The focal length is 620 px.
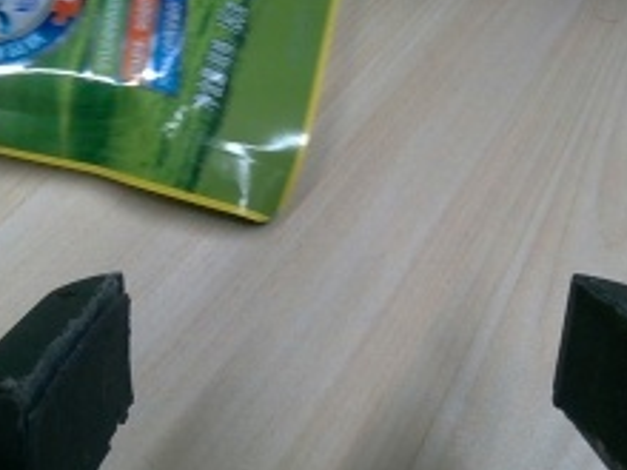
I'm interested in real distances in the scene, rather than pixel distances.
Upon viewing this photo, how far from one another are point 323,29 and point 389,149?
0.118 feet

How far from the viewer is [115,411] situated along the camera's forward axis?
83 millimetres

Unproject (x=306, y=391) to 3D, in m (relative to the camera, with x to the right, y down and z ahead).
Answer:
(-0.002, 0.033, 0.129)

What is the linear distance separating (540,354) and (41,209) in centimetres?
12.0

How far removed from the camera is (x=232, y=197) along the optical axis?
0.144 meters

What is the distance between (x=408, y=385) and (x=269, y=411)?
3.1 cm

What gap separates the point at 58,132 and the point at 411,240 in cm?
8.8

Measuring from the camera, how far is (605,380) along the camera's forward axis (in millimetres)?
85

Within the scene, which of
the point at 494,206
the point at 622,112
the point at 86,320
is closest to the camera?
the point at 86,320

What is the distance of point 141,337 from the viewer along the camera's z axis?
0.131 meters

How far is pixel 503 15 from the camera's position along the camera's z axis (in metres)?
0.198

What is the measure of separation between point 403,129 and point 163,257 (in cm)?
7.3

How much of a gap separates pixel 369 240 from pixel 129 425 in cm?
6.9

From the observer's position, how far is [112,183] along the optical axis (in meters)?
0.150

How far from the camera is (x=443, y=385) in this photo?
0.133 m

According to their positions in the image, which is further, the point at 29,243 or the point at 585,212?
the point at 585,212

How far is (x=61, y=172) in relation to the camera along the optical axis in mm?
151

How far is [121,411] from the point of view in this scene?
0.086 meters

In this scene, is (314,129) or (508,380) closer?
(508,380)

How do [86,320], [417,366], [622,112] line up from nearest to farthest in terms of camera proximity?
1. [86,320]
2. [417,366]
3. [622,112]

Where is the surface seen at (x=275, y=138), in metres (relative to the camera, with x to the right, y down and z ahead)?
(-0.009, -0.023, 0.148)

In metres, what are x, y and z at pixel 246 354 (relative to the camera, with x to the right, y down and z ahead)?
(-0.014, 0.026, 0.131)

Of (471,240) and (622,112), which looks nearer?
(471,240)
